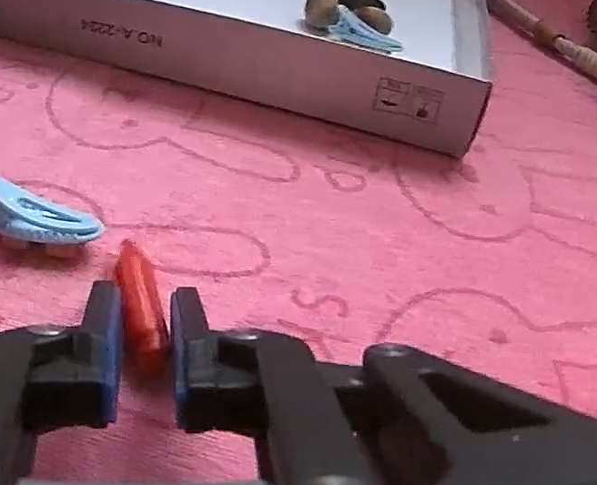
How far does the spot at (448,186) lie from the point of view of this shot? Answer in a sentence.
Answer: It's roughly 25.9cm from the lens.
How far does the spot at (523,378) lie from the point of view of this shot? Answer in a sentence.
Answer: The spot at (523,378) sits about 19.1cm away.
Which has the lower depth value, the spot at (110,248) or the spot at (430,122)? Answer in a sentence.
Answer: The closer one is the spot at (110,248).
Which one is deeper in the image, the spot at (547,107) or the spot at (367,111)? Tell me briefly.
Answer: The spot at (547,107).
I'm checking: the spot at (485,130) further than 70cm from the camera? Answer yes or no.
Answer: no
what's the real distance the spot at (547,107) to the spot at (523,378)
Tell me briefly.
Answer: Just about 18.4cm.
